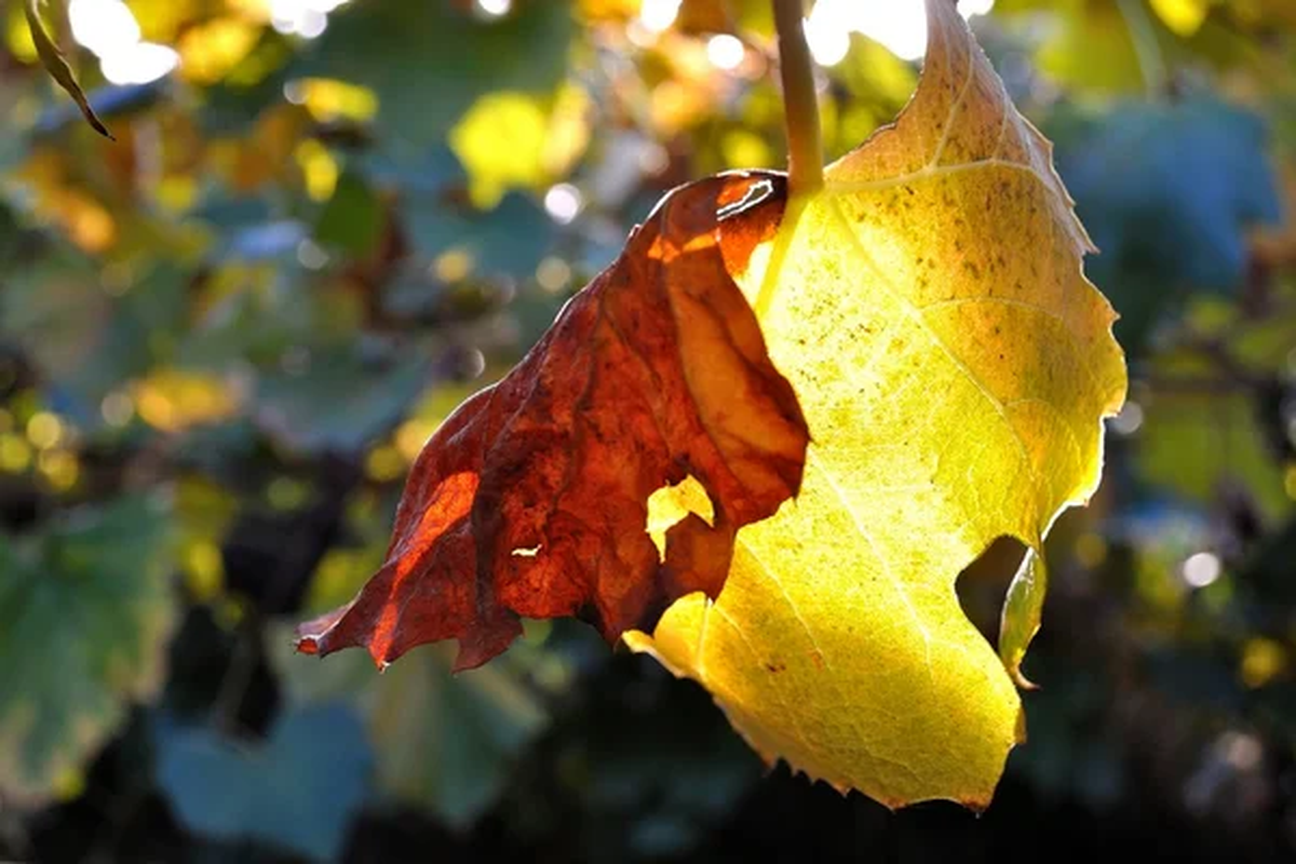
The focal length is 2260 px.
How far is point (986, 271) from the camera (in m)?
0.298
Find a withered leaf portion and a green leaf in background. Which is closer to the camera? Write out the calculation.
Withered leaf portion: at (597, 450), depth: about 29.7 cm
Green leaf in background: at (428, 722), depth: about 62.1 cm
Comparison: 29.7 < 62.1
Answer: withered leaf portion
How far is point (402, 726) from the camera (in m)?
0.622
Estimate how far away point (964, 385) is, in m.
0.298
